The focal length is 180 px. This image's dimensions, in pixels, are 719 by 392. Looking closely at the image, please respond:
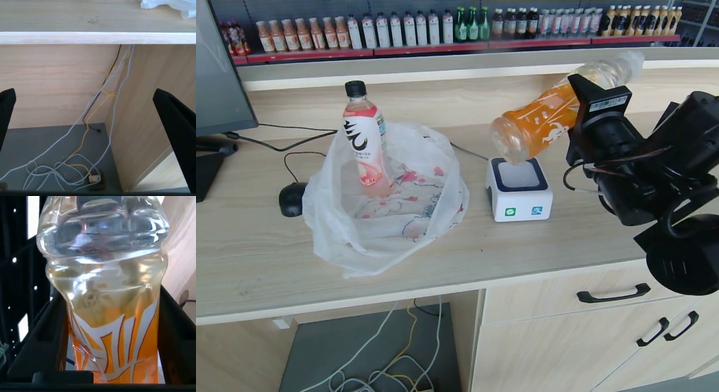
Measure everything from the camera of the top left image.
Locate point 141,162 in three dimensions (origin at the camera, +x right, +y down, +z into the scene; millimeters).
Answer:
(192, 286, 842)

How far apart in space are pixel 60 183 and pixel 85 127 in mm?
394

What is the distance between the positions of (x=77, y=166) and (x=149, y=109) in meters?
0.582

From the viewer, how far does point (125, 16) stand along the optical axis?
31.1 centimetres

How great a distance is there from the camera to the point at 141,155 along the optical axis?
83.9 centimetres

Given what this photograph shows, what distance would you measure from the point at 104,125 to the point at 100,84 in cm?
37.5

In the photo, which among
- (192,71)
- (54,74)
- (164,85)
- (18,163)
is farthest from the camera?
(18,163)

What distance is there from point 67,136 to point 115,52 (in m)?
0.625

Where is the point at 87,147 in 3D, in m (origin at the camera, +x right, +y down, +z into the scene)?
(-0.068, 0.320, 1.163)

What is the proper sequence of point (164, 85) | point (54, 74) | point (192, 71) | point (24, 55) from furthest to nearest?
point (54, 74)
point (24, 55)
point (164, 85)
point (192, 71)

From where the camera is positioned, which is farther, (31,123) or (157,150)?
(31,123)

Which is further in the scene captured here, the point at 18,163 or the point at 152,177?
the point at 18,163

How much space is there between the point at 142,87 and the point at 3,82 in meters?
0.664

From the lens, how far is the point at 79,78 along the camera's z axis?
0.959 m

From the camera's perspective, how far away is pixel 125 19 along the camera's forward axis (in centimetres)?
30.5

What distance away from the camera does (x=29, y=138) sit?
113.6cm

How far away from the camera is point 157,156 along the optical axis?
72.9 cm

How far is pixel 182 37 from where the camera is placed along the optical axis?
307mm

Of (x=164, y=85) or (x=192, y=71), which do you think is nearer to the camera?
(x=192, y=71)

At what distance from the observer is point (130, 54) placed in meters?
0.856

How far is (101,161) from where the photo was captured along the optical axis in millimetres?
1131

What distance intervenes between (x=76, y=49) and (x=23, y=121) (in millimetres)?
605

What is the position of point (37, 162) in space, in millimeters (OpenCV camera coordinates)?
(-359, 385, 1051)
